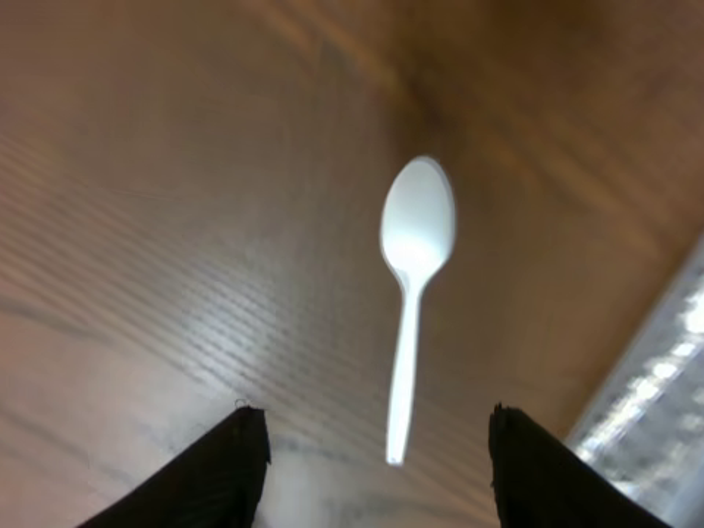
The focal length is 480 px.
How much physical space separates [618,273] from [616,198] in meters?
0.041

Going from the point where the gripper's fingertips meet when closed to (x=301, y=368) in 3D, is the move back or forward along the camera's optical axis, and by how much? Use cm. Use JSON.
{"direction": "forward", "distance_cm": 16.6}

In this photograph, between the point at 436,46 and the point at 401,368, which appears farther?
the point at 401,368

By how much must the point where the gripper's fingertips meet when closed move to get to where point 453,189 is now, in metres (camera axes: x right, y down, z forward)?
(0.049, -0.072, 0.148)

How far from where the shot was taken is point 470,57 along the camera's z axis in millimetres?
231

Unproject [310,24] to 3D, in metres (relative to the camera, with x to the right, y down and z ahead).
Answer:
(-0.020, -0.114, 0.227)

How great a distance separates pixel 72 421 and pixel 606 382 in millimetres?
299

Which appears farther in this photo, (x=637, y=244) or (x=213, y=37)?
(x=637, y=244)

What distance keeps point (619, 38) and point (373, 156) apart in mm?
137

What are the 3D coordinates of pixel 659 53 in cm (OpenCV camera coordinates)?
(15.6, -10.7, 23.2)

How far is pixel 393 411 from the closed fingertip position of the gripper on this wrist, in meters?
0.180

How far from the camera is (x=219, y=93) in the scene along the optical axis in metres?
0.232

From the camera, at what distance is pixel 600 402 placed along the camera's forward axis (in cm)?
26.7

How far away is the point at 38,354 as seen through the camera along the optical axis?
0.256m

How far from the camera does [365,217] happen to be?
0.805 ft

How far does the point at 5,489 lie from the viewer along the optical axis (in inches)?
10.68

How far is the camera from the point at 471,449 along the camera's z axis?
0.894ft

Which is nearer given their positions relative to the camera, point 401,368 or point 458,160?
point 458,160

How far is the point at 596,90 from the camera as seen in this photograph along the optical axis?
0.235 m

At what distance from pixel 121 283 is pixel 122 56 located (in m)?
0.111

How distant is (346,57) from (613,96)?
0.137m

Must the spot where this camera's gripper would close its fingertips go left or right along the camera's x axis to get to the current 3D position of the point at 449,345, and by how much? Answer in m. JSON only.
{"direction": "right", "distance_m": 0.050}

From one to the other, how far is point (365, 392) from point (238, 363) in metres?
0.071

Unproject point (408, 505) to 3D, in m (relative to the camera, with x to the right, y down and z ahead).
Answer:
(0.034, 0.143, 0.279)

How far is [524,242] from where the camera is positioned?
0.249 metres
